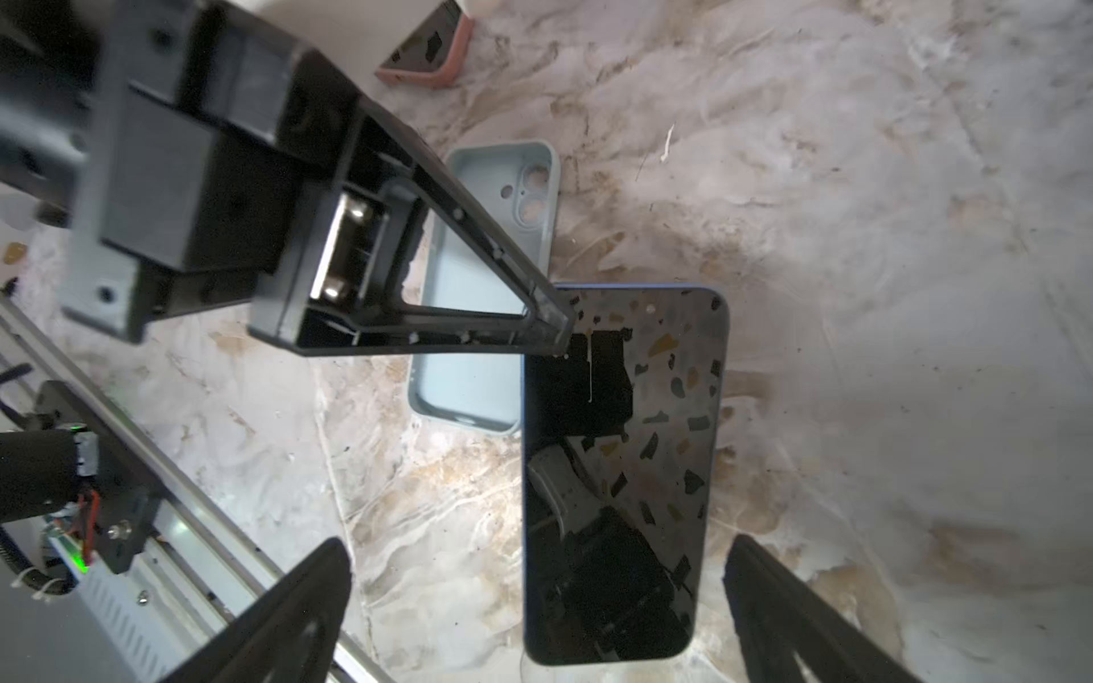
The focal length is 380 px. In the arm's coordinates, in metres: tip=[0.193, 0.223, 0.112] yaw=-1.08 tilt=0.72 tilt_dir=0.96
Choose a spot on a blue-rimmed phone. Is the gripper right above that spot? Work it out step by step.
Blue-rimmed phone: at (621, 473)
Where the gripper would land: (588, 505)
Gap right in the image ~ 0.012 m
Gap up in the image ~ 0.010 m
Image right, in the arm's axes = (cos(yaw), sin(yaw)) = (cos(-1.08), sin(-1.08)) = (0.471, -0.882)
Image up, in the arm's axes = (-sin(yaw), cos(yaw)) = (0.882, 0.471)
Move = gap right * image right + gap up * image up = 0.012 * (0.471, -0.882) + 0.010 * (0.882, 0.471) = (0.014, -0.006) m
Goal = tip + move = (0.193, 0.223) + (0.014, -0.006) = (0.207, 0.217) m
Length of the move = sqrt(0.014**2 + (-0.006)**2) = 0.015 m
Lined up (within 0.02 m)? 0.015 < 0.02, so yes
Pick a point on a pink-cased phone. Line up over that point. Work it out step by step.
Pink-cased phone: at (431, 52)
Where the gripper would land: (588, 505)
Gap right in the image ~ -0.100 m
Gap up in the image ~ 0.238 m
Image right, in the arm's axes = (cos(yaw), sin(yaw)) = (cos(-1.08), sin(-1.08)) = (0.471, -0.882)
Image up, in the arm's axes = (-sin(yaw), cos(yaw)) = (0.882, 0.471)
Move = gap right * image right + gap up * image up = -0.100 * (0.471, -0.882) + 0.238 * (0.882, 0.471) = (0.163, 0.200) m
Goal = tip + move = (0.193, 0.223) + (0.163, 0.200) = (0.356, 0.423) m
Length of the move = sqrt(0.163**2 + 0.200**2) = 0.258 m
Lined up before moving (within 0.02 m)? 0.258 >= 0.02, so no
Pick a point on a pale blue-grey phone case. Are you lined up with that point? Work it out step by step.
Pale blue-grey phone case: at (468, 385)
Where the gripper would land: (588, 505)
Gap right in the image ~ -0.079 m
Gap up in the image ~ 0.045 m
Image right, in the arm's axes = (cos(yaw), sin(yaw)) = (cos(-1.08), sin(-1.08)) = (0.471, -0.882)
Image up, in the arm's axes = (-sin(yaw), cos(yaw)) = (0.882, 0.471)
Move = gap right * image right + gap up * image up = -0.079 * (0.471, -0.882) + 0.045 * (0.882, 0.471) = (0.002, 0.091) m
Goal = tip + move = (0.193, 0.223) + (0.002, 0.091) = (0.195, 0.314) m
Length of the move = sqrt(0.002**2 + 0.091**2) = 0.091 m
Lined up (within 0.02 m)? 0.091 >= 0.02, so no
